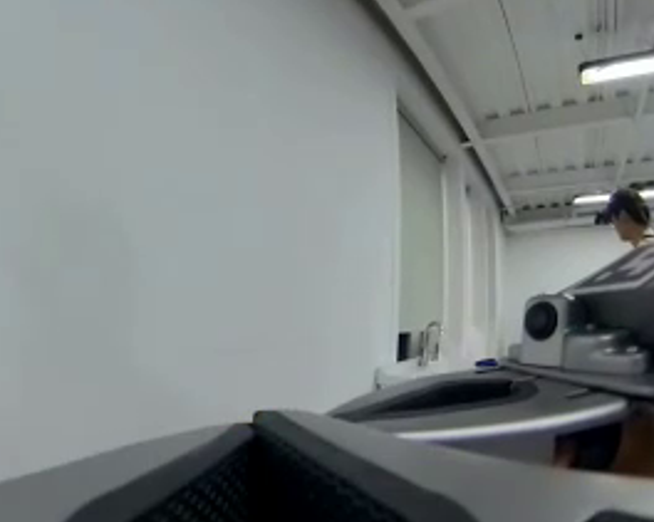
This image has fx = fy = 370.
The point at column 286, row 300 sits 1.16 m from the camera.
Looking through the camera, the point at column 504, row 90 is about 2.78 m away.
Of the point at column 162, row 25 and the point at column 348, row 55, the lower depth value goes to the point at column 162, row 25.
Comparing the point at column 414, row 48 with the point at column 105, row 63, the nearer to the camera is the point at column 105, row 63.
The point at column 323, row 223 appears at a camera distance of 1.37 m.
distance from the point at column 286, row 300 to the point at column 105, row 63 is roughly 0.84 m
